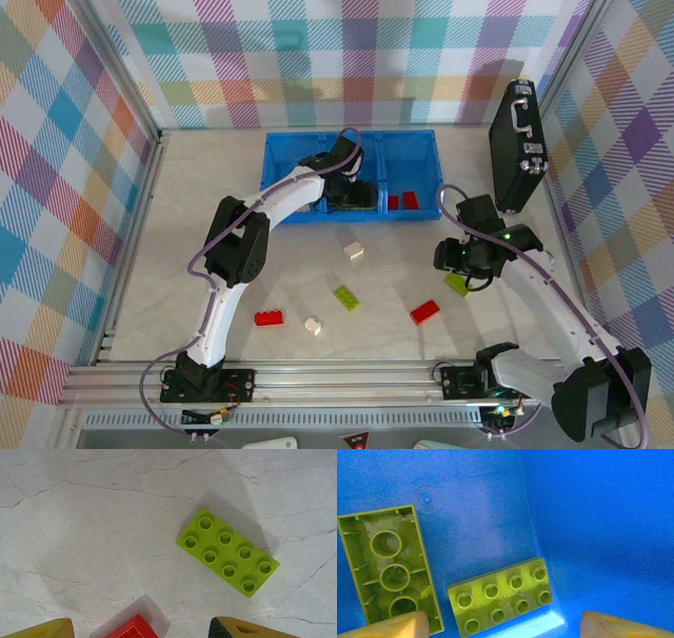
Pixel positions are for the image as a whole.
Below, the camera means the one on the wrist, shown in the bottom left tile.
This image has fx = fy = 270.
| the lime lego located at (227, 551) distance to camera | 18 centimetres. |
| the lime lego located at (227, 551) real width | 3 centimetres. |
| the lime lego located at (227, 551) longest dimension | 6 centimetres. |
